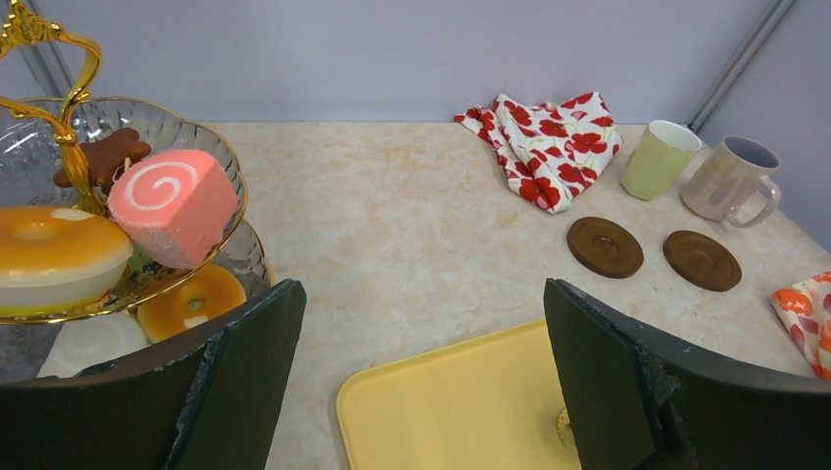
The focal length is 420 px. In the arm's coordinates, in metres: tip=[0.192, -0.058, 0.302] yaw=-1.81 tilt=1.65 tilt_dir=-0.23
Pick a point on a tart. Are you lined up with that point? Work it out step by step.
Tart: pixel (54, 250)
Where the gripper would land if it went straight down: below the image
Error right in the image ~ -0.156 m
Error up in the image ~ 0.032 m
Image right, in the arm's axes = (cos(yaw), sin(yaw)) = (cos(-1.81), sin(-1.81)) = (-0.237, -0.972)
Image up, in the arm's axes = (-sin(yaw), cos(yaw)) = (0.972, -0.237)
Move = error right * image right + error up * image up = -0.156 * (-0.237, -0.972) + 0.032 * (0.972, -0.237) = (0.068, 0.144) m
Target = tip + move = (0.192, -0.058) + (0.068, 0.144) = (0.260, 0.086) m
Distance to move = sqrt(0.068**2 + 0.144**2) = 0.159 m
Lined up (within 0.02 m)? 0.159 >= 0.02, so no
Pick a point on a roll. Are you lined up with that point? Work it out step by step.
Roll: pixel (174, 206)
Where the gripper would land if it went straight down: below the image
Error right in the image ~ -0.118 m
Error up in the image ~ 0.066 m
Image right, in the arm's axes = (cos(yaw), sin(yaw)) = (cos(-1.81), sin(-1.81)) = (-0.237, -0.972)
Image up, in the arm's axes = (-sin(yaw), cos(yaw)) = (0.972, -0.237)
Move = error right * image right + error up * image up = -0.118 * (-0.237, -0.972) + 0.066 * (0.972, -0.237) = (0.092, 0.099) m
Target = tip + move = (0.192, -0.058) + (0.092, 0.099) = (0.284, 0.041) m
Distance to move = sqrt(0.092**2 + 0.099**2) = 0.135 m
Lined up (within 0.02 m)? 0.135 >= 0.02, so no
